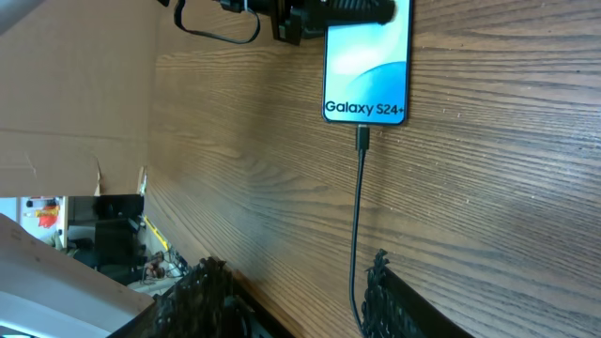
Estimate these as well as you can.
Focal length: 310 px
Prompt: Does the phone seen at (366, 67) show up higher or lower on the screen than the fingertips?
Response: Higher

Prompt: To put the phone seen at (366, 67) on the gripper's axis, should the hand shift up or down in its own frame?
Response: Up

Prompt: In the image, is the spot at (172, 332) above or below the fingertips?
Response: Below

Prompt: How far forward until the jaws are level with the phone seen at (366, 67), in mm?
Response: 220 mm

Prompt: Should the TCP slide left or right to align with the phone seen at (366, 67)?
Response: Right

